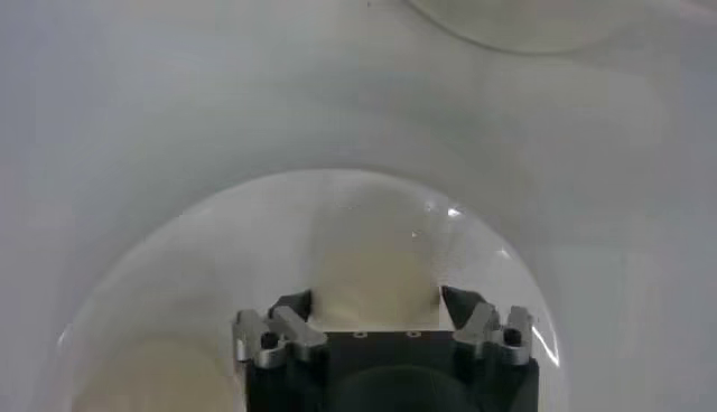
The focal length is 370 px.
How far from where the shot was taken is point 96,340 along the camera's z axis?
0.195 meters

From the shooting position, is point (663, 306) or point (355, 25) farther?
point (663, 306)

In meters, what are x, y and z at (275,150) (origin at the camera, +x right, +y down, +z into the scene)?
(-0.053, -0.038, 0.228)

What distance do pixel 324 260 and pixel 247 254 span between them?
0.045m

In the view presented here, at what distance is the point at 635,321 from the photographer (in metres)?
0.283

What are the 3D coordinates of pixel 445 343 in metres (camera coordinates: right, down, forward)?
(0.035, 0.055, 0.155)

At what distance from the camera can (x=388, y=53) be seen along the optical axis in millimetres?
242

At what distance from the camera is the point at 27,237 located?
0.201 meters

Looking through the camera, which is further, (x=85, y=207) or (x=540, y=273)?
(x=540, y=273)

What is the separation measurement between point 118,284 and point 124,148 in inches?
3.05

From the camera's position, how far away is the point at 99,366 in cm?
19.8

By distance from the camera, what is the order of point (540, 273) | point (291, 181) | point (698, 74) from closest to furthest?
1. point (291, 181)
2. point (540, 273)
3. point (698, 74)

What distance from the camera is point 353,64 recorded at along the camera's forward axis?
0.237 meters

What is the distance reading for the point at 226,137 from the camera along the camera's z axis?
22.2 cm

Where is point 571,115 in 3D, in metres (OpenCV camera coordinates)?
(0.155, -0.071, 0.270)

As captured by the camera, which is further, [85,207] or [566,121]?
[566,121]

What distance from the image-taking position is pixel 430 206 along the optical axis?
0.225 m

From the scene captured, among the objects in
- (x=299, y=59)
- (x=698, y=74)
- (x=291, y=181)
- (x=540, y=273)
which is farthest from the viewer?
(x=698, y=74)

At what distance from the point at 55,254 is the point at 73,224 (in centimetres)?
1.9

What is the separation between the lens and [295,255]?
221 mm

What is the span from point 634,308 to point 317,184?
10.36 inches

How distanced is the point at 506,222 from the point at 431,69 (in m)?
0.117

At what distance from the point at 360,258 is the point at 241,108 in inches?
4.58
